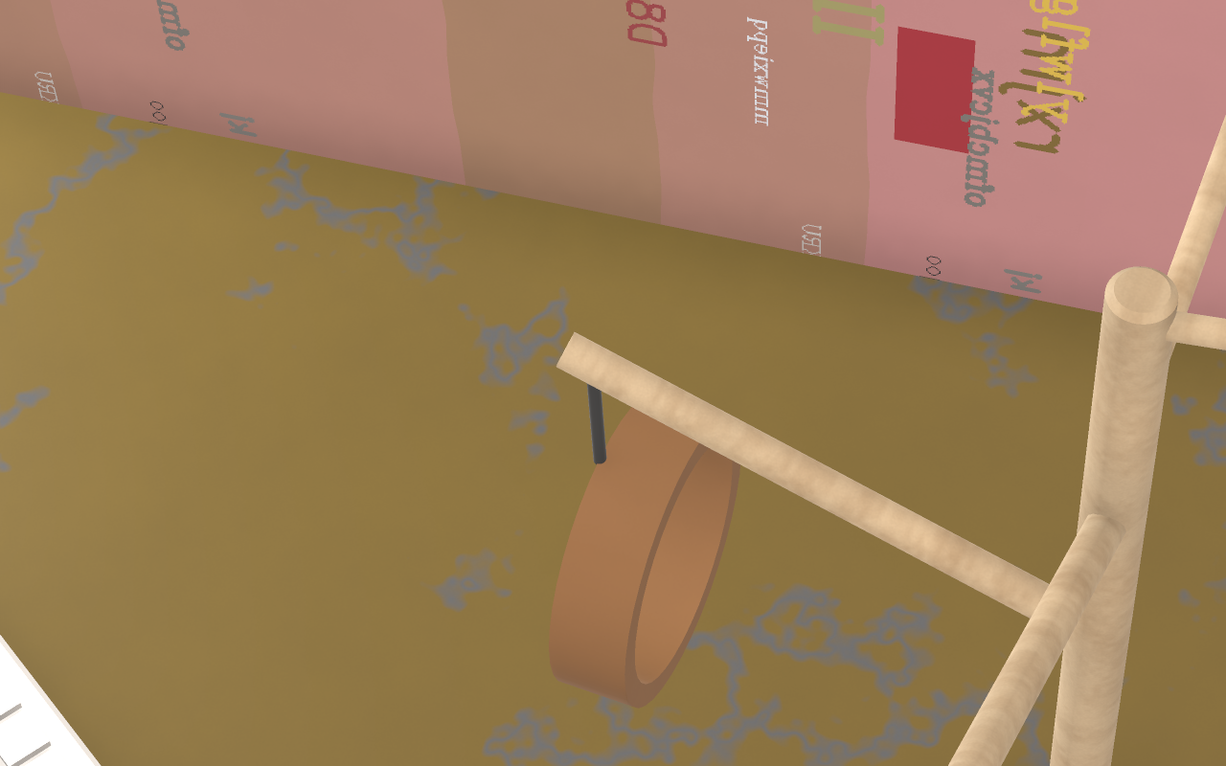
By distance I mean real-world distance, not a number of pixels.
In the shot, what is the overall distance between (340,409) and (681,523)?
0.23 m

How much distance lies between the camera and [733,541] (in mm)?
1226

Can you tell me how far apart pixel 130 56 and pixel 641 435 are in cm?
39.2

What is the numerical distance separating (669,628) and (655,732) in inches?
4.87

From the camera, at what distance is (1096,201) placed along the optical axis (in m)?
1.23

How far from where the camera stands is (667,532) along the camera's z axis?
107.6cm

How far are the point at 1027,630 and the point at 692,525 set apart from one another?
0.23m

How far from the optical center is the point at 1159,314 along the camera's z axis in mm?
840

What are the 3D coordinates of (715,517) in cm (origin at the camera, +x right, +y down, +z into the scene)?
(3.2, 4.1, 107.0)

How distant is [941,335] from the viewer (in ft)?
4.18

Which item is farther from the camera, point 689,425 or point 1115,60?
point 1115,60

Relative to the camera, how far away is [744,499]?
1236 mm

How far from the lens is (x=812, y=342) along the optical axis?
1276mm

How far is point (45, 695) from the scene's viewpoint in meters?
1.19

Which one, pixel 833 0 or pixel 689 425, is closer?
pixel 689 425

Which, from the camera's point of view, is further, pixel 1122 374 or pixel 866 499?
pixel 866 499

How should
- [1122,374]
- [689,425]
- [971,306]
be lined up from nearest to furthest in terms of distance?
1. [1122,374]
2. [689,425]
3. [971,306]

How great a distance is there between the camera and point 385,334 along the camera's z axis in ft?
4.22

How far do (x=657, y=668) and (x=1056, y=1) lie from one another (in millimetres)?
270

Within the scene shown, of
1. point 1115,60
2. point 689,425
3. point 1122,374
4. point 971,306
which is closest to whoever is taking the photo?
point 1122,374

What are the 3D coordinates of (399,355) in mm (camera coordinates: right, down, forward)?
(-78, -10, 1280)

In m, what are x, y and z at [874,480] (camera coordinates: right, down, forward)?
(0.093, 0.035, 1.239)
